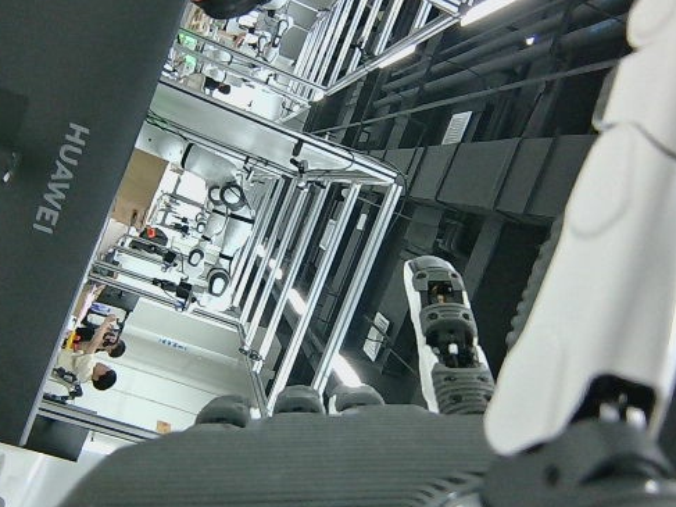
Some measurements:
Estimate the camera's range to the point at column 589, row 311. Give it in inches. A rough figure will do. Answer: approx. 3in
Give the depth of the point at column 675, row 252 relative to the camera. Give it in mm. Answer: approx. 76mm
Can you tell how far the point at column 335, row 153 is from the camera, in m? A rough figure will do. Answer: approx. 2.25m
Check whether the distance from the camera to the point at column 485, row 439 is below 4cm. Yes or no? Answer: no
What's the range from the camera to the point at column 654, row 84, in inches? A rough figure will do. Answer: approx. 3in
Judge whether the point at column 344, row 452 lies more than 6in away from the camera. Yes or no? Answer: no
